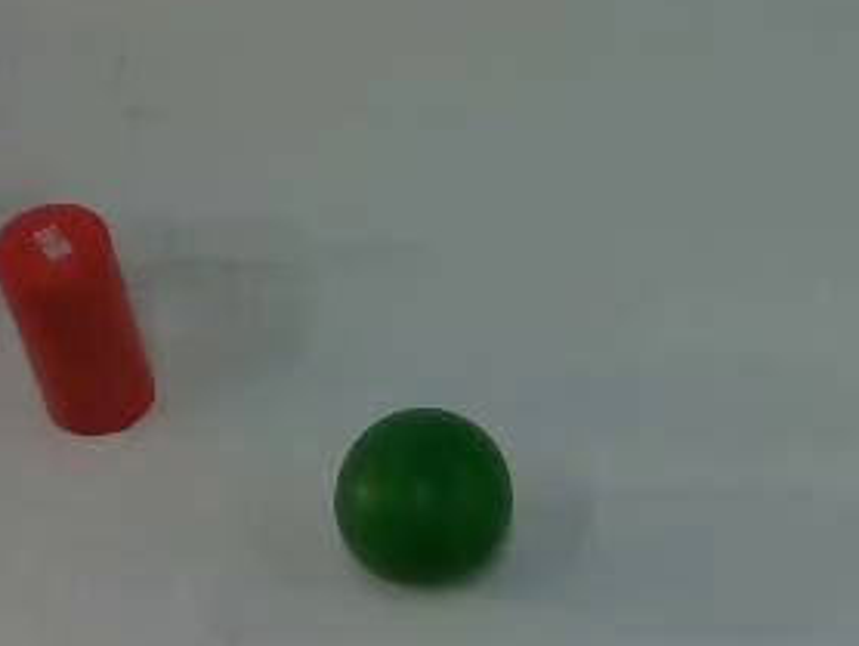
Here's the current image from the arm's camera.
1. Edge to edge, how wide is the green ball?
4.3 cm
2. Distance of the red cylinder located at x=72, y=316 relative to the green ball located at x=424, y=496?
10.1 cm
